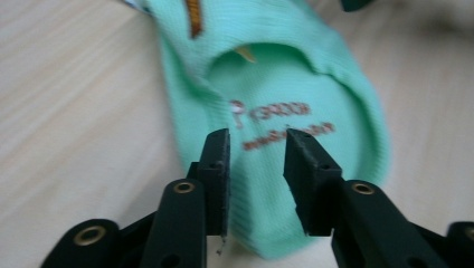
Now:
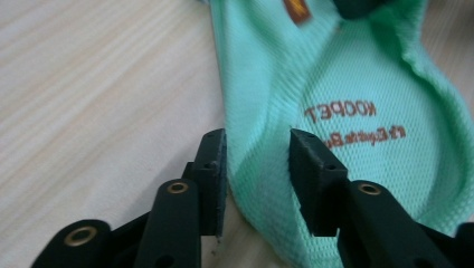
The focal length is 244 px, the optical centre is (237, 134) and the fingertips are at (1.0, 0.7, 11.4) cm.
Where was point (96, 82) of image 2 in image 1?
[61, 93]
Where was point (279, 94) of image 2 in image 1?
[218, 100]
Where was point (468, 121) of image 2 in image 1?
[380, 116]
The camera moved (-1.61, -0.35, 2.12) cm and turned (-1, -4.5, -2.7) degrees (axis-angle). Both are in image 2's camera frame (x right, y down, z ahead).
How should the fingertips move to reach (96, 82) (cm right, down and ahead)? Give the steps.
In image 1: (61, 93)
Lens distortion: small
Corrected for the turn = (61, 93) rotated by (1, 4.5, 2.7) degrees = (90, 83)
Shift in x = 90 - 96 = -6 px, too small to triangulate
Depth ≈ 13.5 cm
Right of the camera = (x - centre x) * depth / focal length = (96 - 237) * 13.5 / 244 = -7.8 cm
Down from the camera = (y - centre y) * depth / focal length = (82 - 134) * 13.5 / 244 = -2.9 cm
From the fingertips = (right, down, depth) - fingertips = (-7.8, -2.9, 13.5) - (1.0, 0.7, 11.4) = (-8.8, -3.6, 2.1) cm
Is that point where the fingertips would close? no
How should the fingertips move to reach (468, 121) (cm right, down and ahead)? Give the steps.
In image 1: (380, 116)
Lens distortion: small
Corrected for the turn = (380, 116) rotated by (1, 4.5, 2.7) degrees = (408, 118)
Shift in x = 408 - 468 = -60 px
Pixels from centre = 408 - 237 = 171 px
Depth = (focal length * move right - pixels from centre * move ahead) / shift = (244 * (-1.61) - 171 * 2.12) / (-60) = (-392.84 - 362.52) / (-60) = -755.36 / (-60) = 12.6 cm
Right of the camera ≈ 12.1 cm
Down from the camera ≈ -0.7 cm
From the fingertips = (right, down, depth) - fingertips = (12.1, -0.7, 12.6) - (1.0, 0.7, 11.4) = (11.1, -1.4, 1.2) cm
Is that point where the fingertips would close? no
